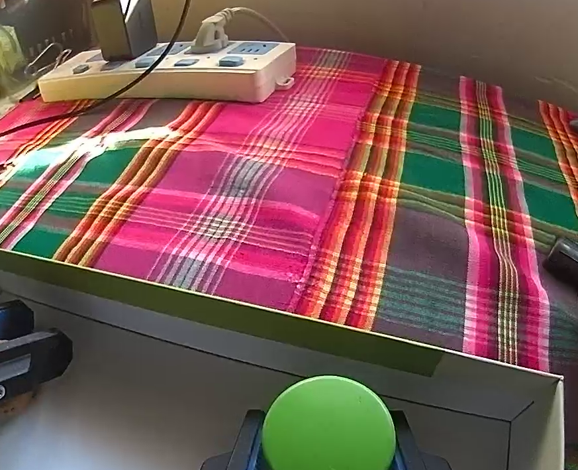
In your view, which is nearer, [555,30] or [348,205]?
[348,205]

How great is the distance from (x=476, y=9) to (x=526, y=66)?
0.262 feet

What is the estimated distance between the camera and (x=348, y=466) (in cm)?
8.3

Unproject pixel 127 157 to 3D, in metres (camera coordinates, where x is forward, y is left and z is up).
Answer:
(0.245, 0.102, 0.053)

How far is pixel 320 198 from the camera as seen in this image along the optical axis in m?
0.205

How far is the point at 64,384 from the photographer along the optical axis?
0.439ft

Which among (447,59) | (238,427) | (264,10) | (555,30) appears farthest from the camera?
(264,10)

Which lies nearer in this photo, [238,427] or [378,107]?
[238,427]

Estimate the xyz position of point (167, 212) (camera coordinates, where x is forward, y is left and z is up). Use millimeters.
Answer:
(202, 62, 13)

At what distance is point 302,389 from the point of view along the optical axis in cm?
9.7

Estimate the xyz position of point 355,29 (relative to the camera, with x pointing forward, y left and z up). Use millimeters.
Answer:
(410, -68, 232)

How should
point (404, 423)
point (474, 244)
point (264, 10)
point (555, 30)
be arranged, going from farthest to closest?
point (264, 10) → point (555, 30) → point (474, 244) → point (404, 423)

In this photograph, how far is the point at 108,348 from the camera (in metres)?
0.144

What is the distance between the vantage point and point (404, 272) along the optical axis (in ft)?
0.552

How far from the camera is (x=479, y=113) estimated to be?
284 mm

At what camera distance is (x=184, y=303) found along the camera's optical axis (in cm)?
12.2

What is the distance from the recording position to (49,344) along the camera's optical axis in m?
0.125

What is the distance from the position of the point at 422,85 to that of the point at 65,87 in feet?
1.062

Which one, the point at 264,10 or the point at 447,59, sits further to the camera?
the point at 264,10

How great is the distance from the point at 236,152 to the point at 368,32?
27.2cm

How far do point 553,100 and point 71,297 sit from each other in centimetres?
46.2

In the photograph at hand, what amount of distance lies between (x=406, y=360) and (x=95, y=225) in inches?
6.63

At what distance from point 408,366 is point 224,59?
25.8cm
